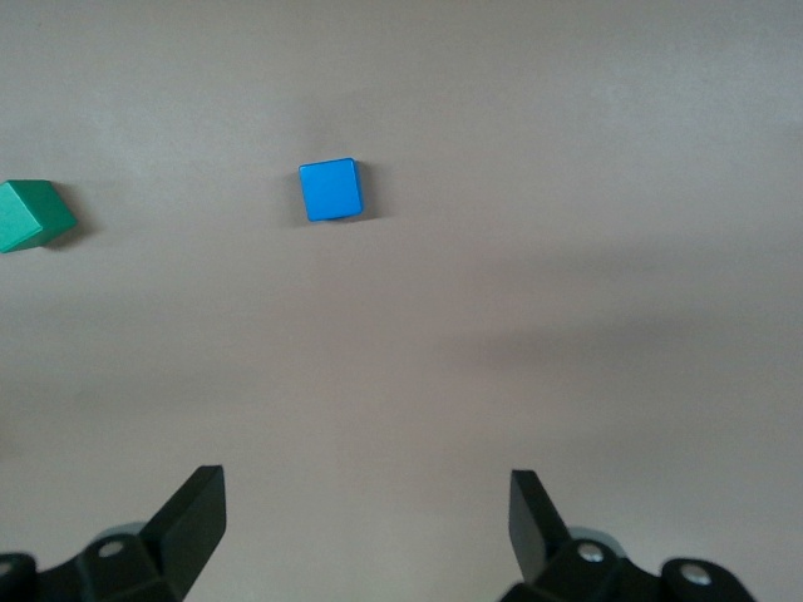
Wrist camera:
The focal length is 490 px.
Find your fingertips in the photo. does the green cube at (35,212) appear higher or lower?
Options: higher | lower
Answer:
higher
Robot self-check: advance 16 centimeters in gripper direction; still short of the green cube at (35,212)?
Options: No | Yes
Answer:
Yes
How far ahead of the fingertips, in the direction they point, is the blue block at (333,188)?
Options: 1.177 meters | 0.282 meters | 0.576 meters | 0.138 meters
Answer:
0.282 meters
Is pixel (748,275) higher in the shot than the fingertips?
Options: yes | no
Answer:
yes
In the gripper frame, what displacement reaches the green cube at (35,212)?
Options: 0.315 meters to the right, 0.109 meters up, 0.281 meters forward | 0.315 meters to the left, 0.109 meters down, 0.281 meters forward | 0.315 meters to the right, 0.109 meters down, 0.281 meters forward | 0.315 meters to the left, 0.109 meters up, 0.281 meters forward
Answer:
0.315 meters to the left, 0.109 meters up, 0.281 meters forward
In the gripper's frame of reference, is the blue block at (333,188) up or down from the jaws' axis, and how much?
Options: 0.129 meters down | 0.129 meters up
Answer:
0.129 meters up
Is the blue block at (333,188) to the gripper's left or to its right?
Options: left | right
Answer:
left
